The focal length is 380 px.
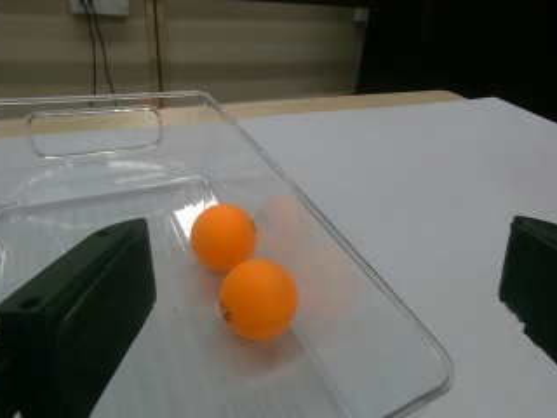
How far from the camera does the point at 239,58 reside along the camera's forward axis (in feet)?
5.08

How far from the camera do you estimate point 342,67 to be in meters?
1.80

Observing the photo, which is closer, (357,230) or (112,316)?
(112,316)

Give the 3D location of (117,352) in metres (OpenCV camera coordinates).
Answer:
(-0.031, 0.028, 0.074)

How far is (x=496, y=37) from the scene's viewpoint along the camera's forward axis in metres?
1.05

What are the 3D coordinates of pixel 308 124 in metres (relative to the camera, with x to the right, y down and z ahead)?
(0.037, -0.101, 0.453)

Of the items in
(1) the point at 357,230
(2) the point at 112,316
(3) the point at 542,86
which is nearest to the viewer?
(2) the point at 112,316

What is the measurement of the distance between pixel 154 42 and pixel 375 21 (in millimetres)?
821

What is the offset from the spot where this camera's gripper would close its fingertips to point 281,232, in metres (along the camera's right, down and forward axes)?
(-0.011, 0.007, 0.120)

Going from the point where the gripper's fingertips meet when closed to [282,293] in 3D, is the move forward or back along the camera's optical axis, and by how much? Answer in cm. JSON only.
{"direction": "forward", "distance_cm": 7.4}

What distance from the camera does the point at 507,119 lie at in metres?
0.55

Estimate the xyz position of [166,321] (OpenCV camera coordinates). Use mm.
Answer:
(-62, 62, 211)

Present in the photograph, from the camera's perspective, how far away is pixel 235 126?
9.58 inches

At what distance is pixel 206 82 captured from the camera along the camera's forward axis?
154.3 centimetres

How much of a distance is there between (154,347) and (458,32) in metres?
1.29

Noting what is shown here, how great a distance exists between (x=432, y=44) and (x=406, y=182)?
1.08 metres

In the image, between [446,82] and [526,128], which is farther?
[446,82]

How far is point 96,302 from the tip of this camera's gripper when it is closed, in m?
0.07

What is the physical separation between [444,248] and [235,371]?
18.8 centimetres

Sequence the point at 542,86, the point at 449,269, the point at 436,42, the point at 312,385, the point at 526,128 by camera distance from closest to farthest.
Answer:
the point at 312,385, the point at 449,269, the point at 526,128, the point at 542,86, the point at 436,42

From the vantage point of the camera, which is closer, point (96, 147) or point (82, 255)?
point (82, 255)

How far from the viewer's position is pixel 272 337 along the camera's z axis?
7.42 inches

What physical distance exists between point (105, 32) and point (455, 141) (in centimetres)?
126.1

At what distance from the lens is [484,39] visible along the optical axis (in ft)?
3.56

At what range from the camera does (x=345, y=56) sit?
70.20 inches

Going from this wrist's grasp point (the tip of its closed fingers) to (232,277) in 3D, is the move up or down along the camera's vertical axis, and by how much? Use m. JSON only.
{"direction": "down", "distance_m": 0.027}

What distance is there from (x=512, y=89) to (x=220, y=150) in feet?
3.56
